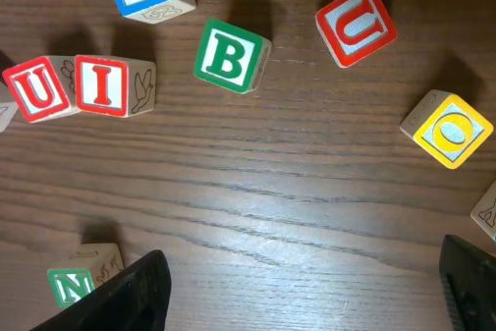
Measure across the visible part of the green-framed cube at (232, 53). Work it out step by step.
Physical size ≈ 3.0 cm
Edge pixels: (221, 85), (242, 28)
Size in pixels = √((242 − 221)² + (85 − 28)²) = 61 px
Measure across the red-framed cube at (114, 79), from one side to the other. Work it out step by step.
Physical size ≈ 3.1 cm
Edge pixels: (113, 116), (116, 57)
Size in pixels = √((116 − 113)² + (116 − 57)²) = 59 px
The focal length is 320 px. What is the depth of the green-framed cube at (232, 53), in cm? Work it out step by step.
Depth = focal length × physical size ÷ size in pixels = 320 × 3.0 ÷ 61 = 15.7 cm
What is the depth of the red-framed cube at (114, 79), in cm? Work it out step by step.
Depth = focal length × physical size ÷ size in pixels = 320 × 3.1 ÷ 59 = 16.8 cm
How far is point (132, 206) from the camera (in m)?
0.22
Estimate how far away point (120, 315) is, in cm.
7.1
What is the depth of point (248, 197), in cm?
21.2
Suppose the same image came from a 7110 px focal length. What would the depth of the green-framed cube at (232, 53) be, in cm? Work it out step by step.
Depth = focal length × physical size ÷ size in pixels = 7110 × 3.0 ÷ 61 = 349.7 cm
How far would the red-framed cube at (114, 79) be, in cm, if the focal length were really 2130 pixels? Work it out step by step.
Depth = focal length × physical size ÷ size in pixels = 2130 × 3.1 ÷ 59 = 111.9 cm
